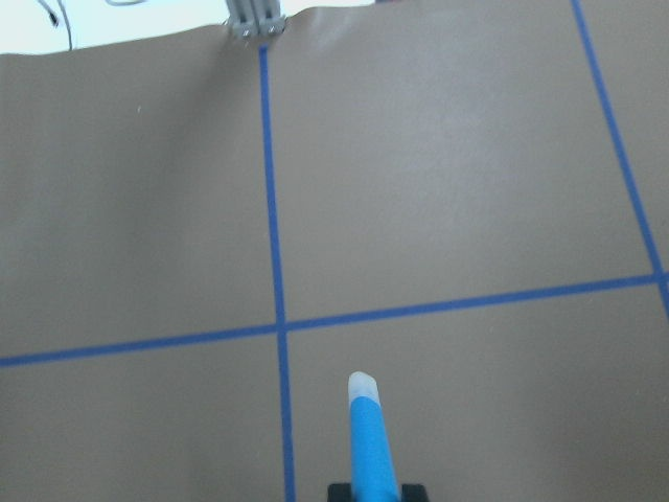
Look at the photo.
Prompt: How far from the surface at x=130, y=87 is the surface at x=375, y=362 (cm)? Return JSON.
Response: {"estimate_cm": 46.6}

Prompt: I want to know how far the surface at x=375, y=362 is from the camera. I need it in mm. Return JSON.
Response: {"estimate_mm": 489}

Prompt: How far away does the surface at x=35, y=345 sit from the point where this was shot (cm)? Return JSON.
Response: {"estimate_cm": 52.1}

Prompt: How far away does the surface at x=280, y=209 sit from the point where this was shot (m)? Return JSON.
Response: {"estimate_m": 0.552}

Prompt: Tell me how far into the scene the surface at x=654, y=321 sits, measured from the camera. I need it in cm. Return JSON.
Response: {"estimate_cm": 48.3}

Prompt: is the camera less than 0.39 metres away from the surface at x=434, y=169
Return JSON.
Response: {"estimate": false}

